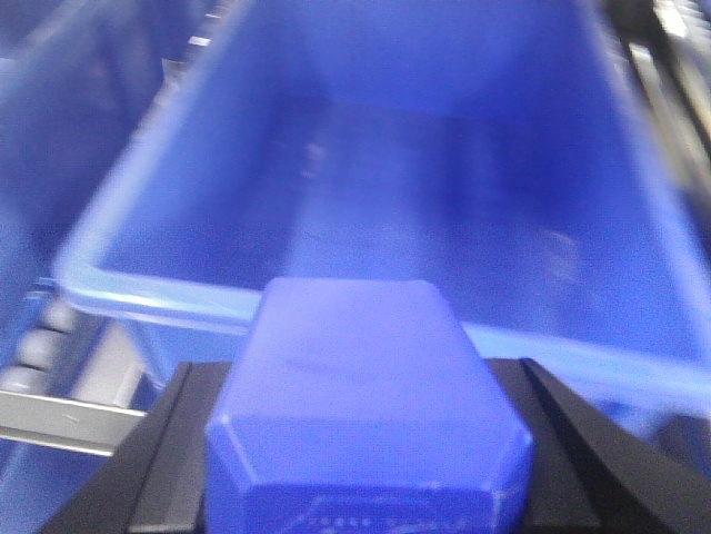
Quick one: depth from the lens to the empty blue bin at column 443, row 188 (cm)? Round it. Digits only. 59
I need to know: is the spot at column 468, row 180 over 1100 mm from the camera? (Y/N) N
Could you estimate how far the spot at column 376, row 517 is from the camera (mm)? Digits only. 63
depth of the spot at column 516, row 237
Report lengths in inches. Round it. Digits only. 21
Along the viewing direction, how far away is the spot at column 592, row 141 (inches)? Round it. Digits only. 18
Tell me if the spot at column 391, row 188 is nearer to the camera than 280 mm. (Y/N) N
